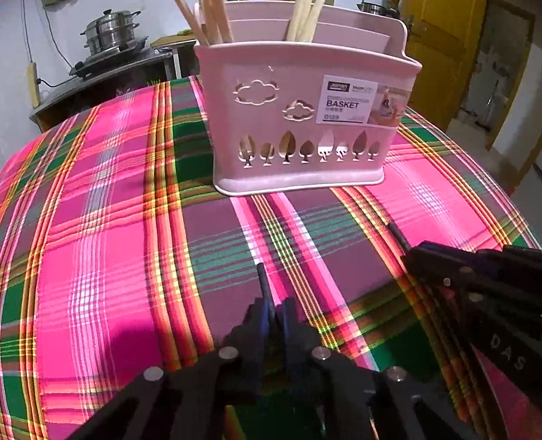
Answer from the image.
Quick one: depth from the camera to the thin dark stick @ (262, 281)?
Approx. 5.2in.

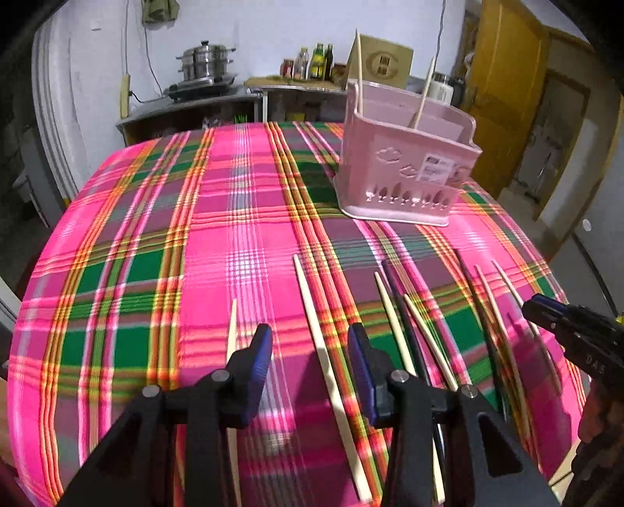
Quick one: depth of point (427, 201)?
Approx. 9.6in.

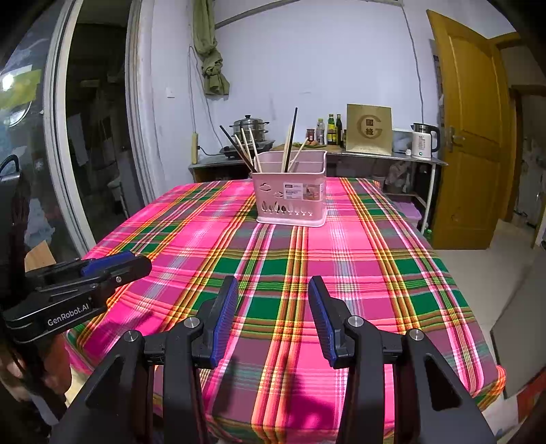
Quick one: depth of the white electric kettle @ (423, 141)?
Approx. 38.3in.

